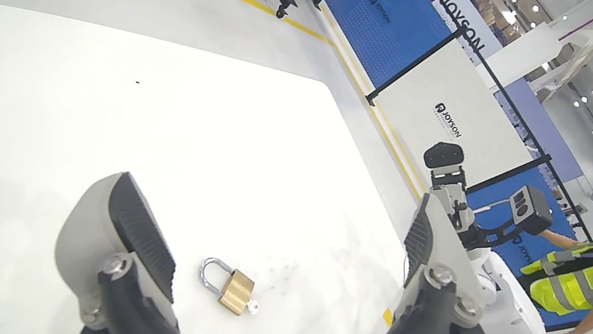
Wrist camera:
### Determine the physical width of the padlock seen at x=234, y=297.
around 4.5 cm

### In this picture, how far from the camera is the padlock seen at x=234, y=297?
around 34.3 cm

